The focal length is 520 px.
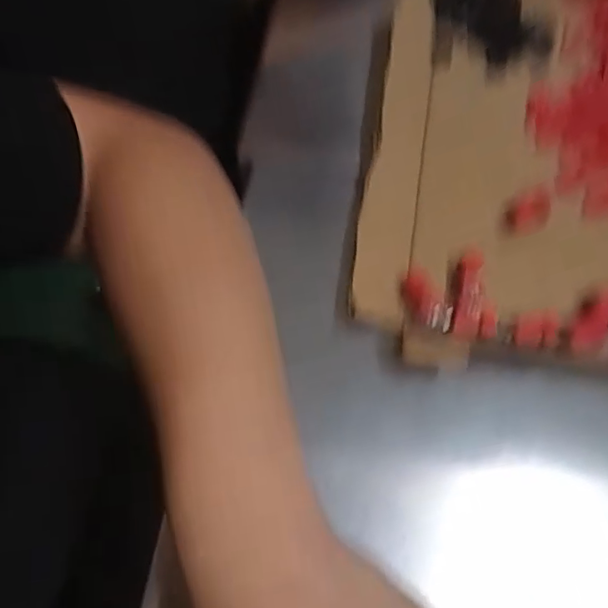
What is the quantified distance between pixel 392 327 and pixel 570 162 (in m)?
0.171

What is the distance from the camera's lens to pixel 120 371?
0.554 metres

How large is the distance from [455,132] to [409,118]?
33 mm

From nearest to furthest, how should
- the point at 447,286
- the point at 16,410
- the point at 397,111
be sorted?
the point at 447,286, the point at 397,111, the point at 16,410

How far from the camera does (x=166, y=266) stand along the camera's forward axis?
289 millimetres

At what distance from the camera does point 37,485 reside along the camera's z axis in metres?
0.548

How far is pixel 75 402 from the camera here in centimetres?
55.5

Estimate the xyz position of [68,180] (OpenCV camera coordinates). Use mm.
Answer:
(-182, -94, 410)

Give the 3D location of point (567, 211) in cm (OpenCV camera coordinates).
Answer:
(16.5, -5.7, 33.3)

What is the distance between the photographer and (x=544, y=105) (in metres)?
0.361

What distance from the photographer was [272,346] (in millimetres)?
286

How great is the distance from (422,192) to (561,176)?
0.094 meters

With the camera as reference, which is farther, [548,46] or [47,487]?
[47,487]

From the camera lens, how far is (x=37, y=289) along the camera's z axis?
497 mm

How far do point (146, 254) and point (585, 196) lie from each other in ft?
0.893

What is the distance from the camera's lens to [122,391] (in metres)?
0.563

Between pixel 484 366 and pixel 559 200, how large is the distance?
12.5 cm

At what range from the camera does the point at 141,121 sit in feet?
1.019

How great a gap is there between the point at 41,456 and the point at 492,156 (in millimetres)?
520

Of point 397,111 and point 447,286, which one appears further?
point 397,111

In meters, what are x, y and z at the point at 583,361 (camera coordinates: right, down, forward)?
(0.154, 0.032, 0.288)

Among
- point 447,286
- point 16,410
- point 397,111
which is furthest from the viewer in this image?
point 16,410
